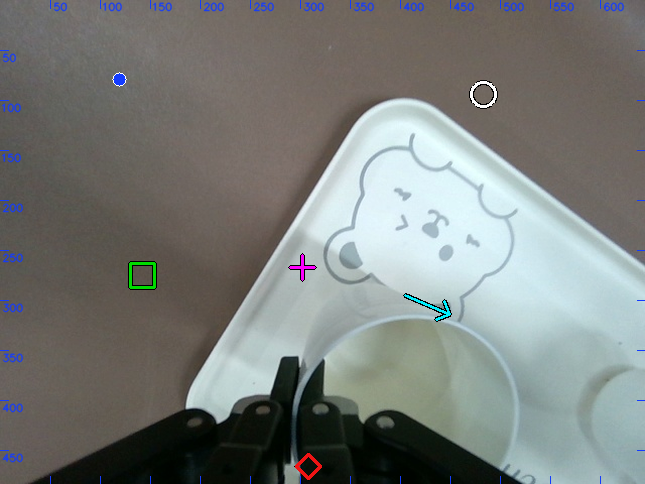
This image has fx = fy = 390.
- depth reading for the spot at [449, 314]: 229 millimetres
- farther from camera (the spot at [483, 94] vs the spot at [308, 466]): the spot at [483, 94]
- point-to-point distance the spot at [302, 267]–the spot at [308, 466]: 129 millimetres
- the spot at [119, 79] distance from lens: 192 millimetres
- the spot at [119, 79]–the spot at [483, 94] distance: 192 millimetres
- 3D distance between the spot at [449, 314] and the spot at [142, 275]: 173 millimetres
